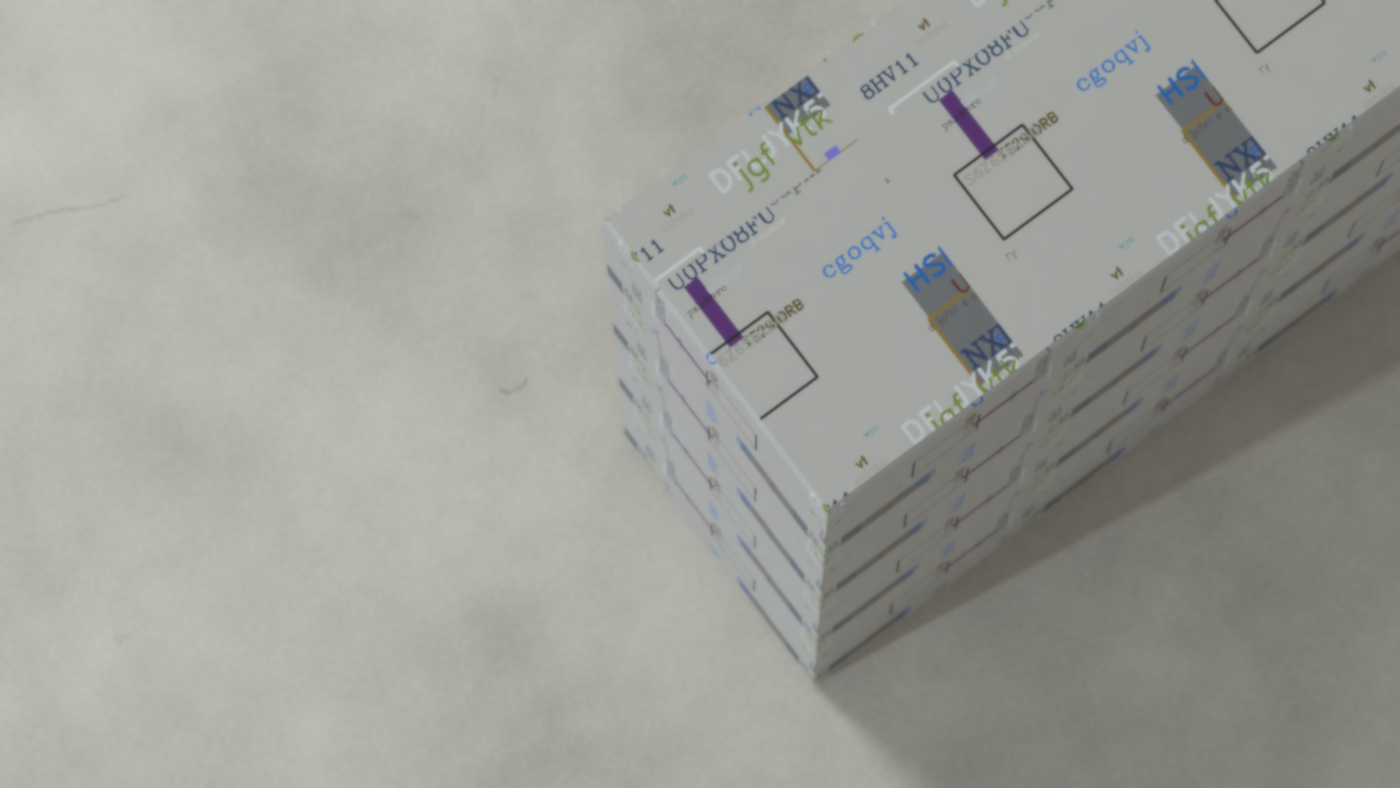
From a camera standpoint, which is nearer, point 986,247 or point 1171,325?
point 986,247

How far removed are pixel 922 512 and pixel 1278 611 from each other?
0.142 m

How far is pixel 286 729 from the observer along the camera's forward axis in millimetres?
1184

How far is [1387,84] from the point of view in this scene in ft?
3.285

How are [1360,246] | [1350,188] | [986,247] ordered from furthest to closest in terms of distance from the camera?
[1360,246]
[1350,188]
[986,247]

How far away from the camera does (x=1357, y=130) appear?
100.8cm

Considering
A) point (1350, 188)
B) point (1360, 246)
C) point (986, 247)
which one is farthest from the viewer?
point (1360, 246)

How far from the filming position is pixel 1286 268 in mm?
1106

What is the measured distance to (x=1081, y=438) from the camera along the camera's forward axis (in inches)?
44.27

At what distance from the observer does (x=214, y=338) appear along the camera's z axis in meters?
1.198

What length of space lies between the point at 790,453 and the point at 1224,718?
216 mm

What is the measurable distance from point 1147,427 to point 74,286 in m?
0.207

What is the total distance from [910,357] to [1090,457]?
6.74 inches

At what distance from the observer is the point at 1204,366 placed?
115.4 centimetres

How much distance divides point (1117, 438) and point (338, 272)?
0.508 feet

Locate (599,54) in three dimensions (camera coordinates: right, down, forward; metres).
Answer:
(-0.019, -0.065, 1.207)

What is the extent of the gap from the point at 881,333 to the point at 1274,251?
10.6cm

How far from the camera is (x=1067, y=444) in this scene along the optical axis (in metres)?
1.118

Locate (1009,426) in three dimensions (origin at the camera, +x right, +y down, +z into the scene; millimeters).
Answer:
(52, 5, 1042)

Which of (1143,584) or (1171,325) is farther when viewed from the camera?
(1143,584)

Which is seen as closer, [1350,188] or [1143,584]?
[1350,188]

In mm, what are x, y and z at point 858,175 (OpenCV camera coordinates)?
(25, -35, 999)

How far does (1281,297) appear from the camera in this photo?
113.9 centimetres
